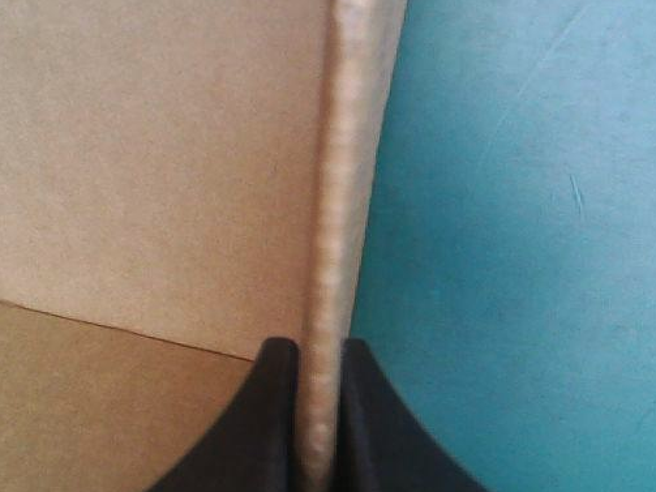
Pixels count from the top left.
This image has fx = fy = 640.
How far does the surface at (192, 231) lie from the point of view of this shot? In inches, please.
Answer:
Estimated at 7.1 inches.
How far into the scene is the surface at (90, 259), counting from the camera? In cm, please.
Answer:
Looks like 18.7 centimetres.
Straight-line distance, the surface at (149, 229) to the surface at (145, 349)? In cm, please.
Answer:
Around 3.6 centimetres, point to point.
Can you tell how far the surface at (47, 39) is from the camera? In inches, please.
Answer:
Around 6.6 inches.
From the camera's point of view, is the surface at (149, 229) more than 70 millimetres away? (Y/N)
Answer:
Y
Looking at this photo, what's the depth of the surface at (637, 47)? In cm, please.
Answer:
Around 15.9 centimetres.
